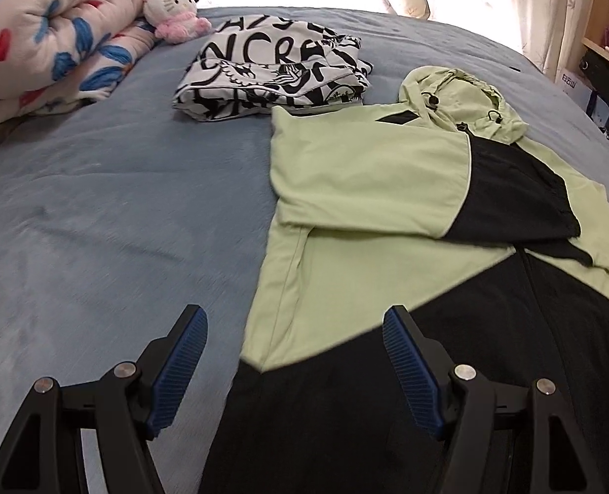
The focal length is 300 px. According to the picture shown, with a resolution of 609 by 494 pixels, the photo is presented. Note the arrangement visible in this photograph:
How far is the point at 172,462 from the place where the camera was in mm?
154

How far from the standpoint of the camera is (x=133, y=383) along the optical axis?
2.60 inches

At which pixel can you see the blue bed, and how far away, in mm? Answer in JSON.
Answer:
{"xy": [71, 219], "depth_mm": 279}

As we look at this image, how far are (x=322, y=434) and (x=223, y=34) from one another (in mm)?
630

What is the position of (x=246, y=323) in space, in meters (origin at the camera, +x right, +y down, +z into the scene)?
(-0.044, 0.059, 0.225)

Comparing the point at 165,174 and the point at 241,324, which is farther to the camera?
the point at 165,174

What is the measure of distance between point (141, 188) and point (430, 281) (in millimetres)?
323

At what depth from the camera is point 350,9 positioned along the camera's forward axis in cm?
93.6

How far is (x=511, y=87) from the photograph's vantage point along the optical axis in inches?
22.89

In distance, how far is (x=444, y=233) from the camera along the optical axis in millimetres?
276

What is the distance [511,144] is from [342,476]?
1.748 feet

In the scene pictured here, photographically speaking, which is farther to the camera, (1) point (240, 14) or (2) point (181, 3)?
(1) point (240, 14)

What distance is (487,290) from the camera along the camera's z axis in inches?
9.45

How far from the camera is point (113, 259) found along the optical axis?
0.823ft

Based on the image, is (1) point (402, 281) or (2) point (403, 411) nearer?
(2) point (403, 411)

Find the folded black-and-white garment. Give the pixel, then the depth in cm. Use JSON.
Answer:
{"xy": [278, 71], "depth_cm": 44.1}

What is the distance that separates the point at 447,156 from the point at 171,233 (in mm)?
337

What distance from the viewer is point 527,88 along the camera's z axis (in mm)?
597

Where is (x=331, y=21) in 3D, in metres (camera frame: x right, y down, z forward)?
(0.094, -0.714, 0.769)
